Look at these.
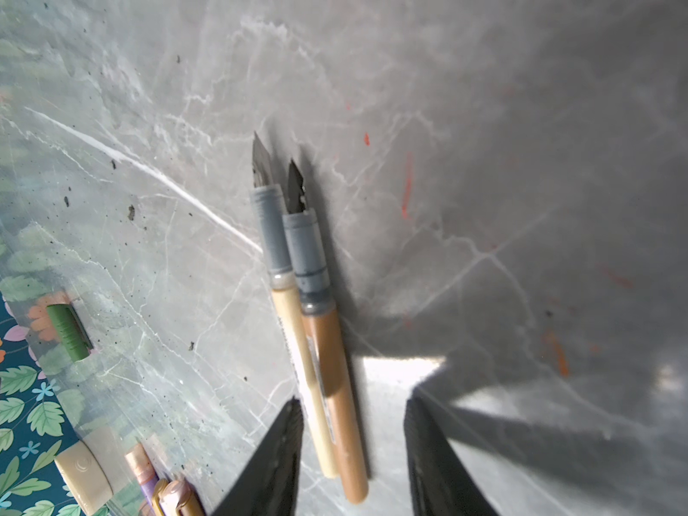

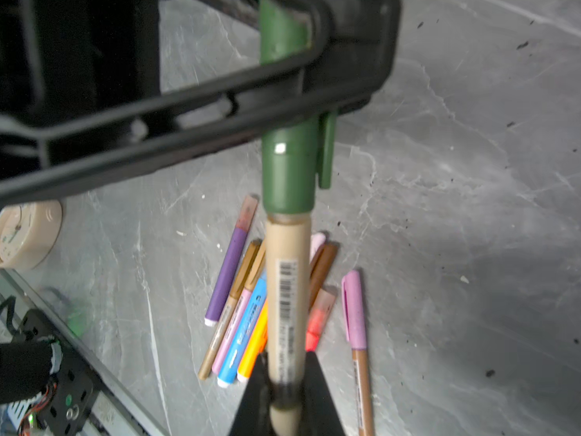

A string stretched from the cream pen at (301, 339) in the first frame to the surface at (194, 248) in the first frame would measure 76 mm.
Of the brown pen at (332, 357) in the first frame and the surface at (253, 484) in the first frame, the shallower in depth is the surface at (253, 484) in the first frame.
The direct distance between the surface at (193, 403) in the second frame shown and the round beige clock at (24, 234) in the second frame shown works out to 387 mm.
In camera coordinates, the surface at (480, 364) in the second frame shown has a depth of 192 mm.
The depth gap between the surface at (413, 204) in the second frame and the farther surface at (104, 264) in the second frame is 129 mm.
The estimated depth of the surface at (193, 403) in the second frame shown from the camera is 262 mm.
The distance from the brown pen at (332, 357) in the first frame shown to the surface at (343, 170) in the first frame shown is 56 mm.
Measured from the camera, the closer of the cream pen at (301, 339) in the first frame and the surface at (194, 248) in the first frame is the cream pen at (301, 339) in the first frame.
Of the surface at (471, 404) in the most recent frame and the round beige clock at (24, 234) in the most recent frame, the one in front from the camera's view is the surface at (471, 404) in the most recent frame.
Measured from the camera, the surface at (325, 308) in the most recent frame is 233 mm away.
